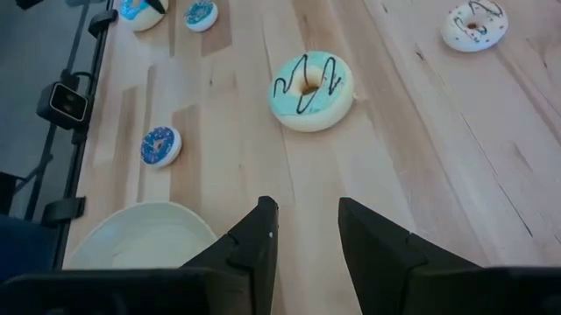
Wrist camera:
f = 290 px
Checking the surface at 110,153 against the surface at 541,147, the one with less depth is the surface at 541,147.
Measured point to point, the surface at 541,147 and the surface at 539,44 are 3.8 in apart.
The surface at 506,199 has a depth from the camera of 7.8 in.
